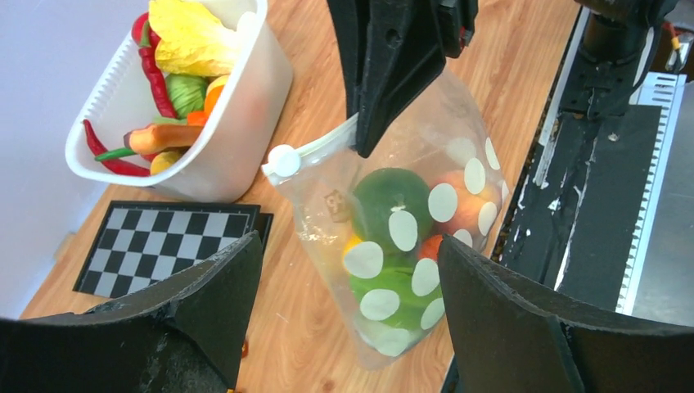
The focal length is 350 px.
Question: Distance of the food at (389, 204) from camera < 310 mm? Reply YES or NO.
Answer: YES

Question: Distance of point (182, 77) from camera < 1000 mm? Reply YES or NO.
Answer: YES

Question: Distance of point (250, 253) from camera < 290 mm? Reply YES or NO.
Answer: YES

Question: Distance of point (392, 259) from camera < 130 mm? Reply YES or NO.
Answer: NO

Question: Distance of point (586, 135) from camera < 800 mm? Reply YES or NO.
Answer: YES

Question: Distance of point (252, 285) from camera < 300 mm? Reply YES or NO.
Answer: YES

